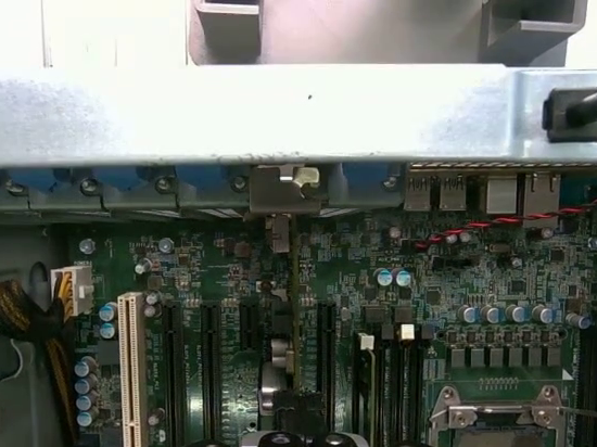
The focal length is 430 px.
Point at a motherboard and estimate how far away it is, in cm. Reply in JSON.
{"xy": [441, 344], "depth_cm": 23.0}
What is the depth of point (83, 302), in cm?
21.1
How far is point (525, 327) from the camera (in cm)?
23.0
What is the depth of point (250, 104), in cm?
7.4
